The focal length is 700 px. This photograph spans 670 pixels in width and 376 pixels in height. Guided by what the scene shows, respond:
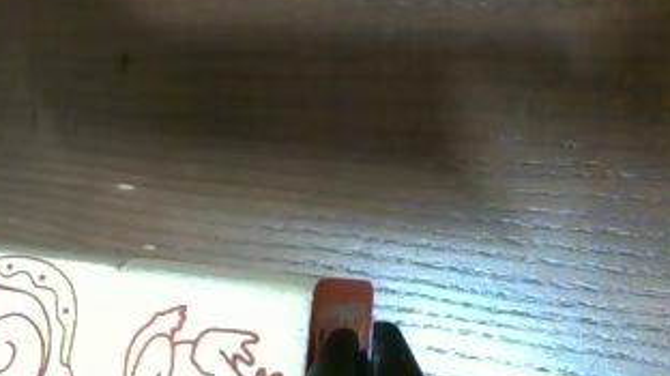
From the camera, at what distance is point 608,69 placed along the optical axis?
13.9cm

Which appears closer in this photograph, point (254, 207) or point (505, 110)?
point (505, 110)

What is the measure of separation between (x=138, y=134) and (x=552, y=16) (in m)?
0.111

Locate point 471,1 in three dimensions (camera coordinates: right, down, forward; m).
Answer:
(0.030, -0.041, 0.148)

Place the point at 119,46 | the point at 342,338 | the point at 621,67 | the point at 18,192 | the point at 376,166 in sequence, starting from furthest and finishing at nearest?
the point at 18,192 → the point at 119,46 → the point at 376,166 → the point at 621,67 → the point at 342,338

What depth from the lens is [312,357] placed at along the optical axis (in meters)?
0.090

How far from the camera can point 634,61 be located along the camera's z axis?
0.137 meters

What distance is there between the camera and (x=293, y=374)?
8.9cm

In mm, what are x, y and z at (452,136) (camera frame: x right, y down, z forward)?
(26, -12, 154)

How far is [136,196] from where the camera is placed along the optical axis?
19.0 centimetres

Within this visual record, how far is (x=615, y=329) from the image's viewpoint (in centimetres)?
14.6

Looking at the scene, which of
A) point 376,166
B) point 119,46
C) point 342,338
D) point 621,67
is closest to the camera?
point 342,338

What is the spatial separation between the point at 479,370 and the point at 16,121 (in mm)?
147

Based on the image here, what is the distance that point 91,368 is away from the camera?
0.094 m

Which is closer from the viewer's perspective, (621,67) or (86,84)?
(621,67)

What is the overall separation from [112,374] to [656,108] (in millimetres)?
110

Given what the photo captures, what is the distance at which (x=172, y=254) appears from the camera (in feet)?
0.617

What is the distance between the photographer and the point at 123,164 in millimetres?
191

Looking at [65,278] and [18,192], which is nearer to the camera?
[65,278]

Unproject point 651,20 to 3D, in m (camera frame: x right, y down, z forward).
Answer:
(0.063, -0.033, 0.135)

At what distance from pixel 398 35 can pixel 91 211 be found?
0.101 m

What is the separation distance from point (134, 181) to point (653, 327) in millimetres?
132

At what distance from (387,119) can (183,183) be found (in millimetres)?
59
